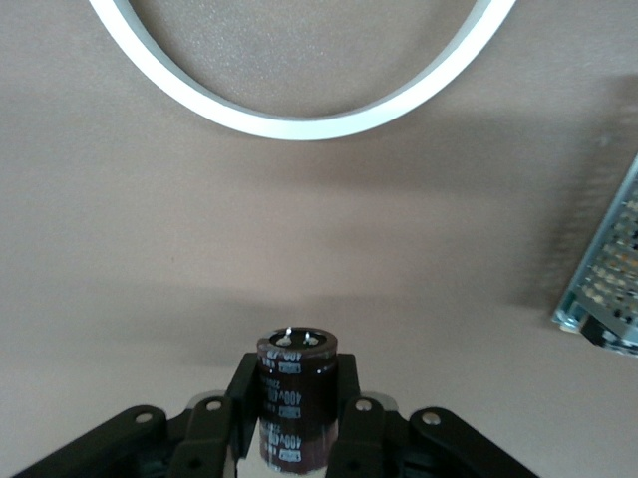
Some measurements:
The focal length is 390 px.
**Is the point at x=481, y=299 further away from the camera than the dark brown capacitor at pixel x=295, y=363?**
Yes

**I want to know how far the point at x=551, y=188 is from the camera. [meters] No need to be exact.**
The point at x=551, y=188 sits about 0.18 meters away.

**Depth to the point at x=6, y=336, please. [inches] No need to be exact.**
It's about 8 inches away.

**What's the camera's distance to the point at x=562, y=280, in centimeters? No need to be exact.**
The depth is 19 centimeters.

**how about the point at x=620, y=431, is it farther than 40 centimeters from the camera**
No

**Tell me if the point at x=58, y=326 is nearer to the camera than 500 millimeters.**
Yes

